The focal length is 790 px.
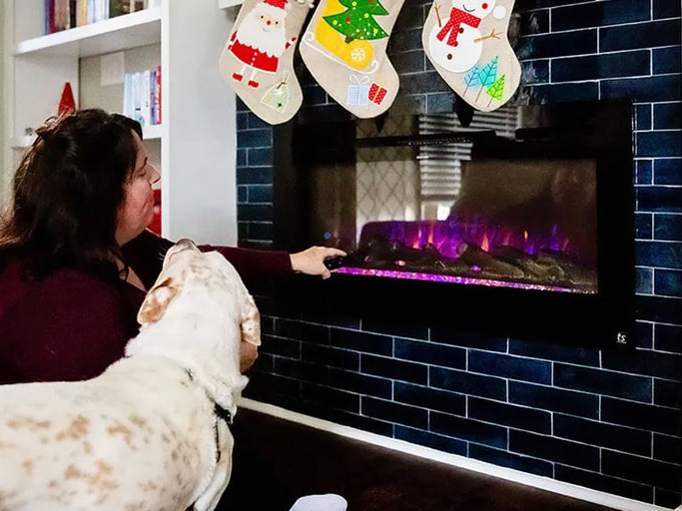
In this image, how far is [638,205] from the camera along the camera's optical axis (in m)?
2.01

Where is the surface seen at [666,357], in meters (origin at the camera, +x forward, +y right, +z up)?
(1.98, 0.82, -0.26)

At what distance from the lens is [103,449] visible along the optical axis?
45.6 inches

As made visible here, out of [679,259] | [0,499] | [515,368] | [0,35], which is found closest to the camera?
[0,499]

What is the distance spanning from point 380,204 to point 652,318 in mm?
974

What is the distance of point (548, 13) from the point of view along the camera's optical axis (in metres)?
2.18

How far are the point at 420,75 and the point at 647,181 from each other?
0.81m

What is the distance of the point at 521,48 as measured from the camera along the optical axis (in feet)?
7.34

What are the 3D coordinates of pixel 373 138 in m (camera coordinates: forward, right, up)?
(2.62, 0.11, 0.39)

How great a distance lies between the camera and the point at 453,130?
2.39 metres

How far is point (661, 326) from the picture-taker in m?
1.99

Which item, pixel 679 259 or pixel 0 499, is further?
pixel 679 259

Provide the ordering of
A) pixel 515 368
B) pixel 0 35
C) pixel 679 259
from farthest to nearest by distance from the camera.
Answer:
1. pixel 0 35
2. pixel 515 368
3. pixel 679 259

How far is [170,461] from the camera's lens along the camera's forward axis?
1224 millimetres

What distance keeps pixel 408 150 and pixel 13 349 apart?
4.66ft

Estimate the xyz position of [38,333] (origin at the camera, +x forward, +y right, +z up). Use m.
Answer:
(1.49, -0.56, -0.15)

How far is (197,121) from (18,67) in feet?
4.49

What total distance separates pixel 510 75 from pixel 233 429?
1.16m

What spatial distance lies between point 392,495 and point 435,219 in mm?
841

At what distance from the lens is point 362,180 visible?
268cm

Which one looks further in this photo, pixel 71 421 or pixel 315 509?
pixel 315 509

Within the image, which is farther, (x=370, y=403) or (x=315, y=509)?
(x=370, y=403)

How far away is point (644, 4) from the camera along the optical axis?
6.53 feet
